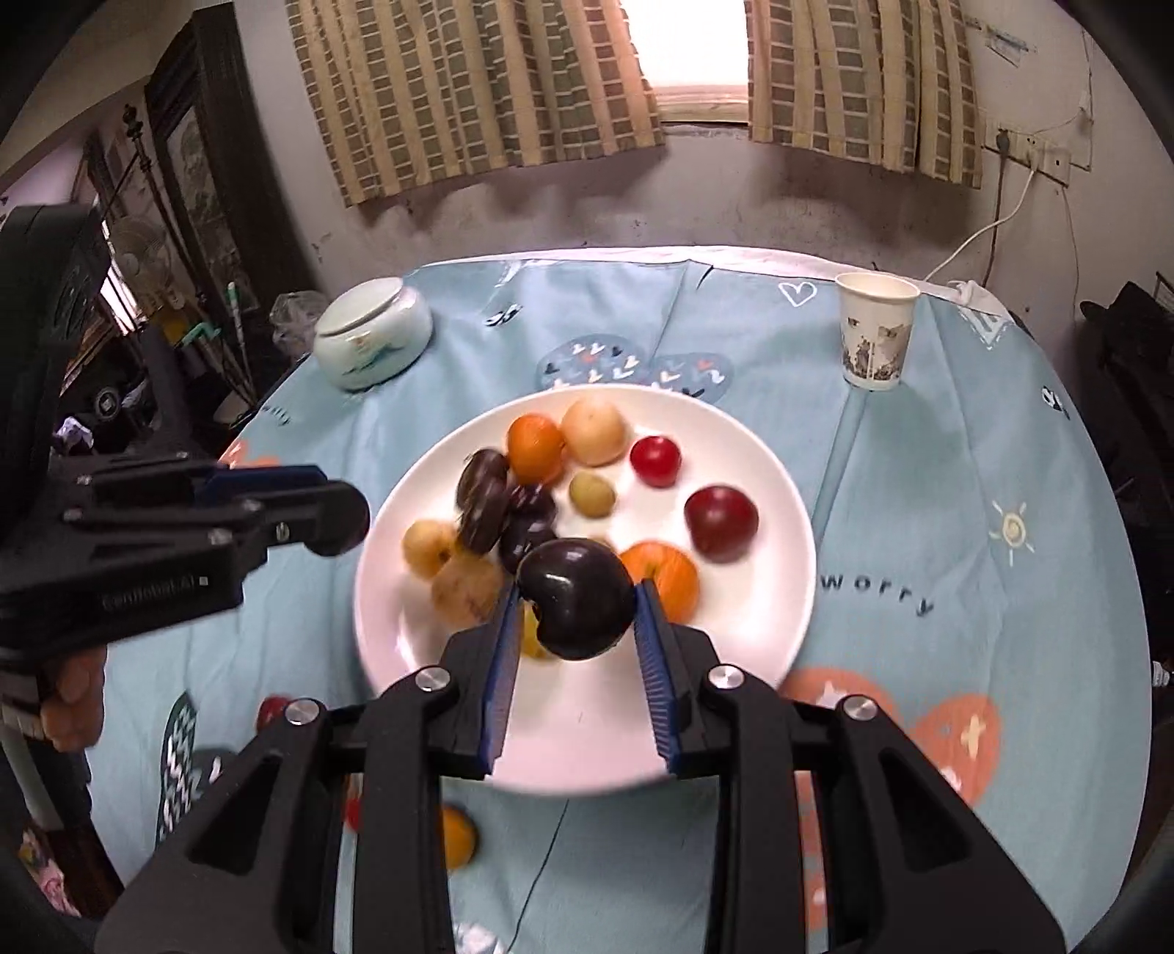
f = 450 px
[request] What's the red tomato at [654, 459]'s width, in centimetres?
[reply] 3.2
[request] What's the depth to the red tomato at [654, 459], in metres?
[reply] 0.263
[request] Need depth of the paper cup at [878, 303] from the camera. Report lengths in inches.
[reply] 9.9
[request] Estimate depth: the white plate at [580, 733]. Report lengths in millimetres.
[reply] 187
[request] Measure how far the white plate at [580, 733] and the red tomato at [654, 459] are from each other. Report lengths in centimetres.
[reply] 15.7
